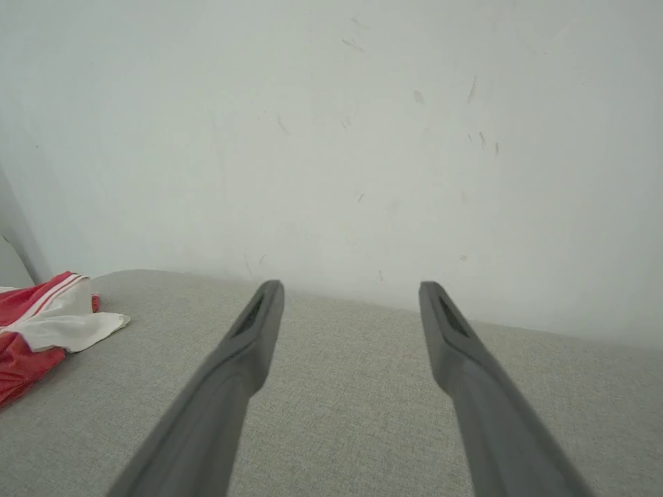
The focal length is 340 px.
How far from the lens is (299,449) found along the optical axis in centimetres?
26.3

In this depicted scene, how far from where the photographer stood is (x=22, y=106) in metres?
0.72

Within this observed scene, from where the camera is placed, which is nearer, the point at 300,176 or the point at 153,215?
the point at 300,176

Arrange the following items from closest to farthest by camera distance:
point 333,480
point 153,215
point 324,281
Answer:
point 333,480 → point 324,281 → point 153,215

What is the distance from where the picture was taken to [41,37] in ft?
2.02

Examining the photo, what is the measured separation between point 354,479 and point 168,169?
0.59 meters

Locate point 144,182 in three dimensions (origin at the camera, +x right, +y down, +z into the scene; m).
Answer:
(-0.358, -0.126, 0.673)

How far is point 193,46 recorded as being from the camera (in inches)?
19.67

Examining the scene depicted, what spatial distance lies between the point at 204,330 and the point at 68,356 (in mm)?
146

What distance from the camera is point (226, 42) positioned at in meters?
0.47

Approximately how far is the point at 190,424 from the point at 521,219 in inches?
17.37

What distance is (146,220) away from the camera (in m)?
0.72

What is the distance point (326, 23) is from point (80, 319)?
0.47 m

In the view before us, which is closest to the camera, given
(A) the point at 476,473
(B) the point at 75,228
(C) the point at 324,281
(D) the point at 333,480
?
(A) the point at 476,473

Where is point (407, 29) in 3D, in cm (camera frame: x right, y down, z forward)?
(8.6, -24.7, 37.5)

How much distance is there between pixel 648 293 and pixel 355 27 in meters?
0.48

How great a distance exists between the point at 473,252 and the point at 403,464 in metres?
0.30

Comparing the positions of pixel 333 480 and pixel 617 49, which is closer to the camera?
pixel 333 480

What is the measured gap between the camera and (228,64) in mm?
488

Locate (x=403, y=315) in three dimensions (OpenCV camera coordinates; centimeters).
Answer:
(9.6, 9.0, 44.7)

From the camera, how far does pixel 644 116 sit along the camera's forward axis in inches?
12.41

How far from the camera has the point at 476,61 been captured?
0.36 metres

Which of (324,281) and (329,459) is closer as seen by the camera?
(329,459)
